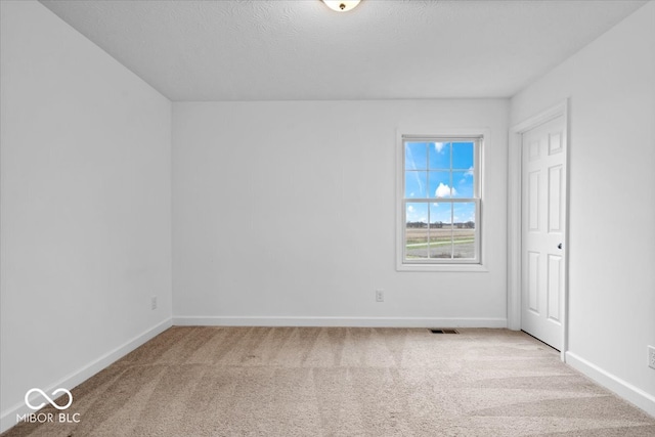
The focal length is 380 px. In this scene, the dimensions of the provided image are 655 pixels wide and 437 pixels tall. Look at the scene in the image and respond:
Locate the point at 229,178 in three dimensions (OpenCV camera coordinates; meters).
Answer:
(-1.15, -0.47, 4.44)

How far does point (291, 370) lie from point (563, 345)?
2.34 m

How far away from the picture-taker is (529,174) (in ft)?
13.3

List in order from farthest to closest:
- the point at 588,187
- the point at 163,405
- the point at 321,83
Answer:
the point at 321,83 → the point at 588,187 → the point at 163,405

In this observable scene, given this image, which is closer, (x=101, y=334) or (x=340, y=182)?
(x=101, y=334)

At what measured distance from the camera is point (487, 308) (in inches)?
171

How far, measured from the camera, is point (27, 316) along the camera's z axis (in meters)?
2.32

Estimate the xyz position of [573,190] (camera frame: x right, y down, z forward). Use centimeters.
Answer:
(206, -23, 316)

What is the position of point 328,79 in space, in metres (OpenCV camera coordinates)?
(0.01, -1.37, 3.73)

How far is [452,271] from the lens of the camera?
14.3ft

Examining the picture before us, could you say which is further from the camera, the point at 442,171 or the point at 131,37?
the point at 442,171

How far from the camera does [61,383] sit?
261cm

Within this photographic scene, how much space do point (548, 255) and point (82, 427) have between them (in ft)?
13.1

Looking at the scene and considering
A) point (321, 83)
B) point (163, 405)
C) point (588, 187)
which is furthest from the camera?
point (321, 83)

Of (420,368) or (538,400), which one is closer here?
(538,400)

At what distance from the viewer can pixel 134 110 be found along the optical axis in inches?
143

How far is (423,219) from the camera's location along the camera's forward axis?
4492 mm

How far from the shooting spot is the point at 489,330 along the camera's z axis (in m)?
4.24

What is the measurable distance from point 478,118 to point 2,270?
4.44m

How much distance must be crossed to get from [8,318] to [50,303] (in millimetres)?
321

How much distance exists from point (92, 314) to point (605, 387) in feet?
12.8

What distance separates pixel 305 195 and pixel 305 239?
0.51 meters

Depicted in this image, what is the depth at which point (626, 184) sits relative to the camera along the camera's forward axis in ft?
8.50
